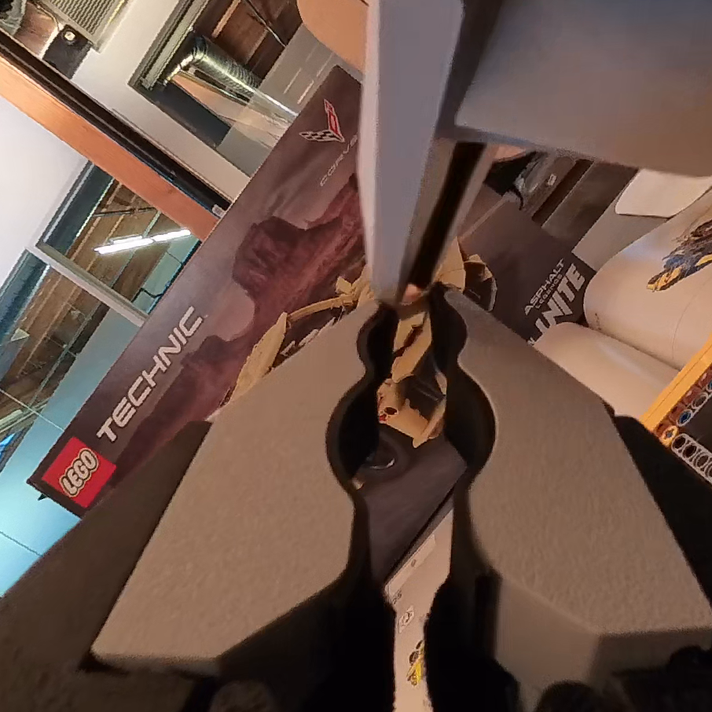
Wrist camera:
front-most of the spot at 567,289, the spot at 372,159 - the spot at 372,159
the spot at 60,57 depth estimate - 3695 millimeters
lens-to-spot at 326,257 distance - 474 millimeters
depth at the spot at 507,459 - 87 millimeters
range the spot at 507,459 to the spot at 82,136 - 2814 millimeters
